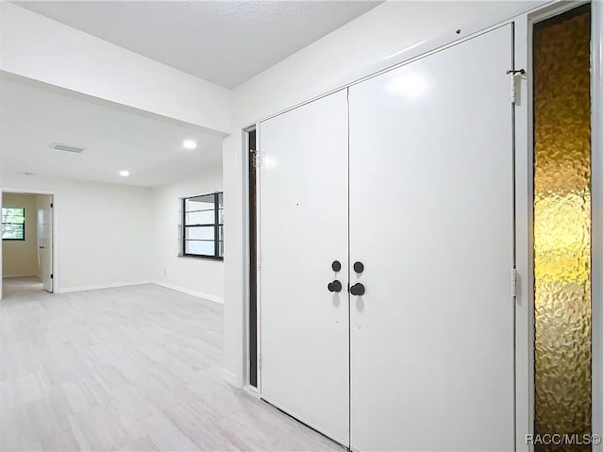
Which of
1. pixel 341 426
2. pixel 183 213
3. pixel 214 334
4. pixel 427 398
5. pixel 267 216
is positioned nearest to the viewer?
pixel 427 398

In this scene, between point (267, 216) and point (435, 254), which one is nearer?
point (435, 254)

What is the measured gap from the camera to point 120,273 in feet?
23.0

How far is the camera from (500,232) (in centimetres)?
117

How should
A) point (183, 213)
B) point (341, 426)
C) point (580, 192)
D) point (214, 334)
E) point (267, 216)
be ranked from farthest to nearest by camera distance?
point (183, 213), point (214, 334), point (267, 216), point (341, 426), point (580, 192)

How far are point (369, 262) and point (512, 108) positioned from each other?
905 mm

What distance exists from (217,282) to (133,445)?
3.79m

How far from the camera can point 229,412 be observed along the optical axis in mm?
2048

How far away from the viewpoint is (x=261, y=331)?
220 centimetres

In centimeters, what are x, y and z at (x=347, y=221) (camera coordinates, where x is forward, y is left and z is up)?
(167, -26, 3)

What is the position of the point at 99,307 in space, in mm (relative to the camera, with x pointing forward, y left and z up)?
(5050, 3475, -1397)

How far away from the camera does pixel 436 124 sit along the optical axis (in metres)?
1.33

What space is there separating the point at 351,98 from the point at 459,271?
1.06m

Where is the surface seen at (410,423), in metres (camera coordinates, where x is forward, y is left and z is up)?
(1.42, -0.52, -0.95)

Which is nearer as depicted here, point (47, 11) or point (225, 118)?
point (47, 11)

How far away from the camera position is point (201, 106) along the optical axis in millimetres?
2304

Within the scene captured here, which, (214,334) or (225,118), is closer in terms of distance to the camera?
(225,118)

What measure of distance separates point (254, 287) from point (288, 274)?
50 cm

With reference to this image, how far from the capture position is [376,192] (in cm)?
154

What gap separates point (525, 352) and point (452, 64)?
1213 mm

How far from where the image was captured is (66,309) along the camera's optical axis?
16.3 ft

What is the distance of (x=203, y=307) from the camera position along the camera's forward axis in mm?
5095

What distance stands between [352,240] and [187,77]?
5.77 ft
